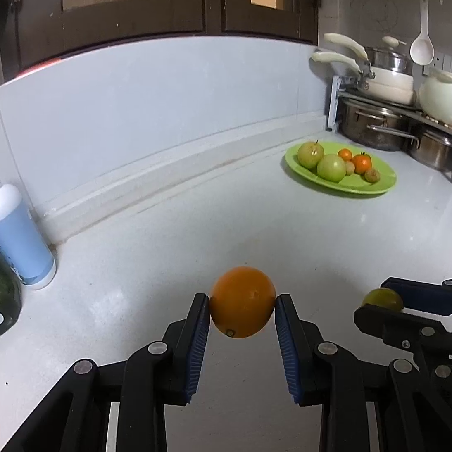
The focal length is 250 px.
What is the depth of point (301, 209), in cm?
36.2
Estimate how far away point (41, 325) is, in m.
0.21
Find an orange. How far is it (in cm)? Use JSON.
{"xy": [243, 294], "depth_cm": 11.3}
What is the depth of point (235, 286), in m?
0.12
